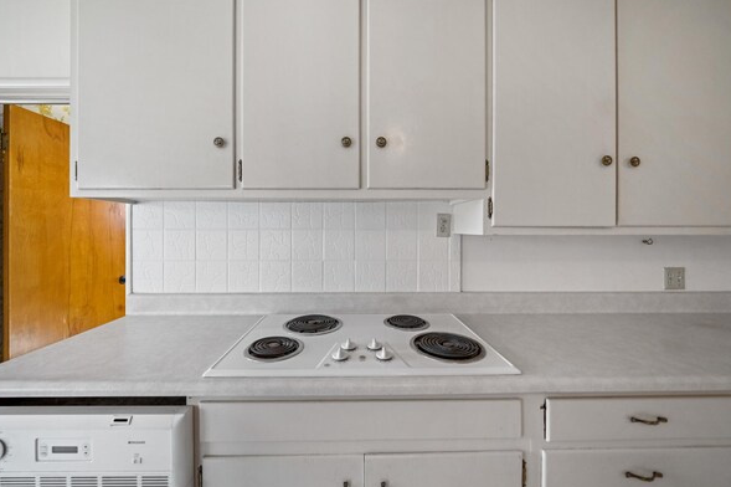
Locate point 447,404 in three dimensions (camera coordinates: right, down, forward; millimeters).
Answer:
(218, 428, 859)

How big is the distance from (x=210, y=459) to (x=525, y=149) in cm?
137

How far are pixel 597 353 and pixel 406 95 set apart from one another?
106 centimetres

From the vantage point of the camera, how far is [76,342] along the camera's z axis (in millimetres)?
1122

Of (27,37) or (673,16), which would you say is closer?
(673,16)

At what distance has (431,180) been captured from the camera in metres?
1.13

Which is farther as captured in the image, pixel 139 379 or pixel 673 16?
pixel 673 16

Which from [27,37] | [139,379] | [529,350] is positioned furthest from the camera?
[27,37]

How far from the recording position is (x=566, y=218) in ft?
3.83

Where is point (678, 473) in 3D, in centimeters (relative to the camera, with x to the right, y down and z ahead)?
(84, 62, 87)

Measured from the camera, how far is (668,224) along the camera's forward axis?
1.19 m

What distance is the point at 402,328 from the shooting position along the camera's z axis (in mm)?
1223

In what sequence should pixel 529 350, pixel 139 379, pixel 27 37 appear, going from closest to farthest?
pixel 139 379, pixel 529 350, pixel 27 37

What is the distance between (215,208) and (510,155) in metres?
1.25

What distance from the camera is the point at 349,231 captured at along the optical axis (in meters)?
1.47

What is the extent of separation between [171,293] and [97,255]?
1.28 metres

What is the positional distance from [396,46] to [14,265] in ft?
7.19

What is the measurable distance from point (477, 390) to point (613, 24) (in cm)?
136

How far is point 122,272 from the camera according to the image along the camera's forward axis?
7.75 feet

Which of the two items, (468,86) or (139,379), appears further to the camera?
(468,86)

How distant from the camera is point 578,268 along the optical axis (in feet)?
4.95

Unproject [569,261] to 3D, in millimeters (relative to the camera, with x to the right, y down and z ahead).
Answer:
(954, 83, 1509)

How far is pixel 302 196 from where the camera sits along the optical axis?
3.70 ft
